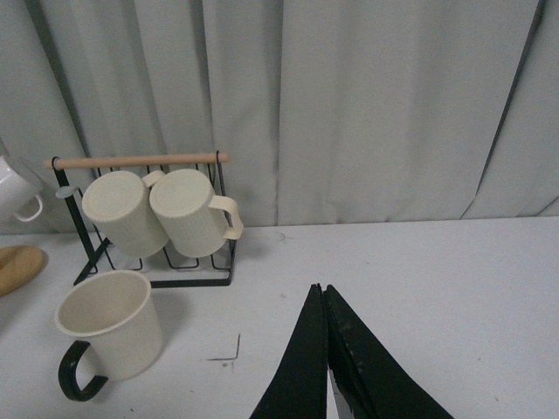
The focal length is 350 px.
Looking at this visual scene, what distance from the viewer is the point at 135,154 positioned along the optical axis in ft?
1.692

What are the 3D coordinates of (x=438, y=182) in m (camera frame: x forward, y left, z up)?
(0.569, -0.260, 0.052)

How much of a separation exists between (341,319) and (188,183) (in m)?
0.367

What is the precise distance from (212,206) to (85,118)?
0.255 m

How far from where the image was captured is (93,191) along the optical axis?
41.5 centimetres

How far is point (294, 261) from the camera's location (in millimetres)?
546

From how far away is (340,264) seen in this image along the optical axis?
53.7 cm

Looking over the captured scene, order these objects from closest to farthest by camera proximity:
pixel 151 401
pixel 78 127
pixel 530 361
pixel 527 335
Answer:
pixel 151 401
pixel 530 361
pixel 527 335
pixel 78 127

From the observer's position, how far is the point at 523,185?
0.575 m

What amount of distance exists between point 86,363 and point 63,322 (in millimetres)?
50

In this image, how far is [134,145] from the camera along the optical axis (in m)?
0.507

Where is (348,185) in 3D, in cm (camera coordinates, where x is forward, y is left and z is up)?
(57.2, -11.3, 4.7)

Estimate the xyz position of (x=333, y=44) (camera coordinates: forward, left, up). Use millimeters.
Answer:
(437, -67, 215)

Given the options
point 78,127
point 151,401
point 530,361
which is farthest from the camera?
point 78,127

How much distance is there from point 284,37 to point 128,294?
0.366 m

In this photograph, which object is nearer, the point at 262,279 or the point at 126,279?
the point at 126,279

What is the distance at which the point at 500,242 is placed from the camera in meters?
0.576

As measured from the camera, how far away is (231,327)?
439mm

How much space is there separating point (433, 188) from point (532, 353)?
27.4 cm

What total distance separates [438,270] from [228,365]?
1.099ft

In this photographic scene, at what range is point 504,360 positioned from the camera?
39.3cm

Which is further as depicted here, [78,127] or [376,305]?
[78,127]

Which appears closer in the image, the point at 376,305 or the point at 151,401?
the point at 151,401
